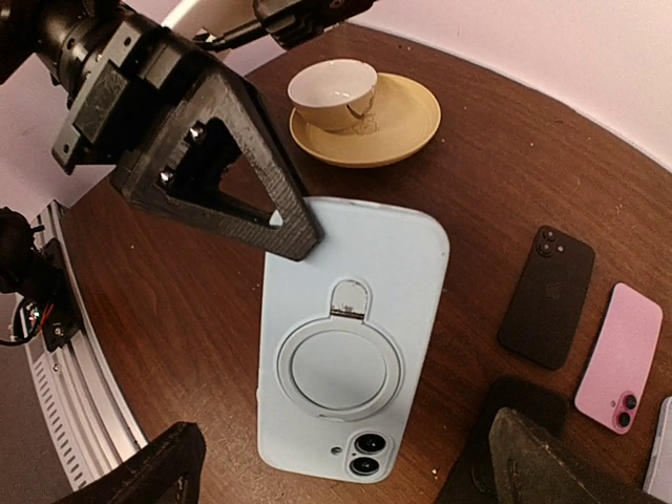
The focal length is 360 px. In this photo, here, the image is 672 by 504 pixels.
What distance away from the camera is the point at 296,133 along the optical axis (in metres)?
0.44

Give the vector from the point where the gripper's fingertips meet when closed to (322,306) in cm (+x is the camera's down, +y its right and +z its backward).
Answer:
(-3.1, -0.9, -5.7)

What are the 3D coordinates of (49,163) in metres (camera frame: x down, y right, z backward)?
(-0.148, -0.503, -0.460)

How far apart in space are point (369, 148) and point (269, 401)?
34.2 cm

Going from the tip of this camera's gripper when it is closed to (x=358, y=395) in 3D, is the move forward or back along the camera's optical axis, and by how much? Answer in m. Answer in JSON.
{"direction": "forward", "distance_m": 0.063}

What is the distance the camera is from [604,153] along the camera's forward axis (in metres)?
0.39

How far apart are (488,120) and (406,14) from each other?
31.9 centimetres

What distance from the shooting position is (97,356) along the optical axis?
13.24 inches

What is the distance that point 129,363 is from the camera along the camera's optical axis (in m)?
0.33

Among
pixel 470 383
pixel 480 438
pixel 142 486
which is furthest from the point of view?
pixel 470 383

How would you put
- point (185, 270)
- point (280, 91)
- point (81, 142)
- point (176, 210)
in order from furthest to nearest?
point (280, 91) → point (185, 270) → point (176, 210) → point (81, 142)

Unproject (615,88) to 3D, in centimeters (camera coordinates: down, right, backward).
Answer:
(-23.8, 40.8, -38.2)

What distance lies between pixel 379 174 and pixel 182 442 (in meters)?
0.37

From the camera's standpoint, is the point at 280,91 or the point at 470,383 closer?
the point at 470,383

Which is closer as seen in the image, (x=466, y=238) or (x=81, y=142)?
(x=81, y=142)

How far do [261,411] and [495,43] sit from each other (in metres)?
0.62

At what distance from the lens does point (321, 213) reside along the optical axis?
0.14 metres

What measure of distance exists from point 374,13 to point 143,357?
0.74 metres

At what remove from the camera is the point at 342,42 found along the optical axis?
0.62 meters

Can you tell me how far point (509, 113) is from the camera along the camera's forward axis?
450 millimetres

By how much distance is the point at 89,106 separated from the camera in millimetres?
99

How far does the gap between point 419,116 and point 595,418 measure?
406 mm

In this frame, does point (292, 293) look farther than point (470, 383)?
No

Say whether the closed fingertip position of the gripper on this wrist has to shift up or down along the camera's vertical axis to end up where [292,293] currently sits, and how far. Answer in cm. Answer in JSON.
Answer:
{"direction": "up", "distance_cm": 3.6}

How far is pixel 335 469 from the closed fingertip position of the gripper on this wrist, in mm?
96

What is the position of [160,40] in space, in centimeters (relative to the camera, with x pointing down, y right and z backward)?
(-7.1, -6.2, -9.7)

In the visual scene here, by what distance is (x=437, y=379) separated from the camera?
0.935 ft
